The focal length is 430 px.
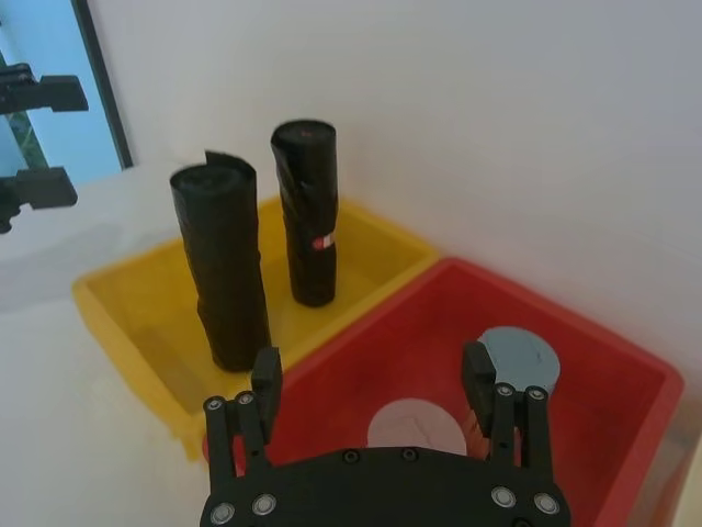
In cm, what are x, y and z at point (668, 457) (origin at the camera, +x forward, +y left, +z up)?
(28.5, -21.3, -12.9)

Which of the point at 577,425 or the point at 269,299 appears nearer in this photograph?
the point at 577,425

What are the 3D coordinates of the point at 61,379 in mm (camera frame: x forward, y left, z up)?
(337, 225, -91)

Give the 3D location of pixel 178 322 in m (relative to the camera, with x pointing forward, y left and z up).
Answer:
(0.382, 0.150, -0.052)

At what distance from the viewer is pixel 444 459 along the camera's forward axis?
0.115 metres

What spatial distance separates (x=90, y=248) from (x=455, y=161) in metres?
0.401

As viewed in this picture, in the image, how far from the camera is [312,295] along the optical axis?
1.284 feet

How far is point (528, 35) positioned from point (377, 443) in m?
0.241

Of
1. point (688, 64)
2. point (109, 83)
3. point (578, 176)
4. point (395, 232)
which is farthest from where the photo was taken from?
point (109, 83)

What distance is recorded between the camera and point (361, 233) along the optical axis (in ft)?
1.327

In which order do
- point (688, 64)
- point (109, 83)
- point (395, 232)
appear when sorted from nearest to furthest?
1. point (688, 64)
2. point (395, 232)
3. point (109, 83)

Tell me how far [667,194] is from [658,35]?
8.3 centimetres

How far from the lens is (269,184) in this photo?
51.8cm

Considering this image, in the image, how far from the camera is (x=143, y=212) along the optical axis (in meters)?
0.530

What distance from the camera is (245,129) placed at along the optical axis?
19.64 inches

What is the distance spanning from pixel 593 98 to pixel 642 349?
0.520 ft

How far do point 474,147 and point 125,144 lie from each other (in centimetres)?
69.7

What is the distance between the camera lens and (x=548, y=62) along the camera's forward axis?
0.249 m

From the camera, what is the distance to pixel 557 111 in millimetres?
258

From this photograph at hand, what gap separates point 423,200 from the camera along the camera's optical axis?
0.366 metres

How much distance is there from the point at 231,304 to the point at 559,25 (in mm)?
258

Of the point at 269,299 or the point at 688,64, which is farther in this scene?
the point at 269,299

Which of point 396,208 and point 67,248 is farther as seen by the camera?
point 67,248
